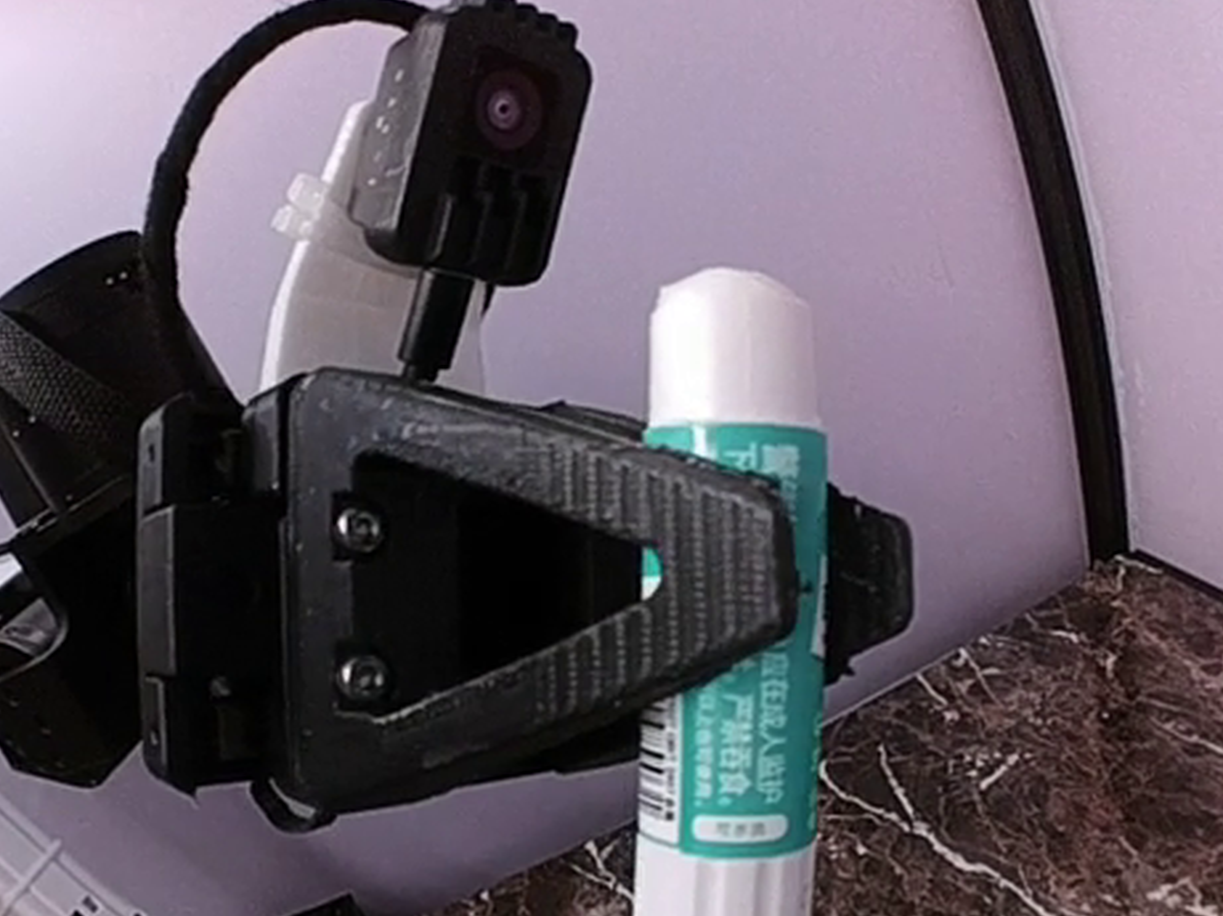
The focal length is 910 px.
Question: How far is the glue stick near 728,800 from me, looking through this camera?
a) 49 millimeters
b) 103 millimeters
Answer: b

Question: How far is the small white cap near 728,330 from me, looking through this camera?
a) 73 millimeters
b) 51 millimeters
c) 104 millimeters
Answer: c

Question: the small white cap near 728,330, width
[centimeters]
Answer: 2.0 centimeters

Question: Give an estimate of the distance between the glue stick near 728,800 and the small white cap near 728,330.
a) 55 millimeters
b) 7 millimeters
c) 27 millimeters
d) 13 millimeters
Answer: a

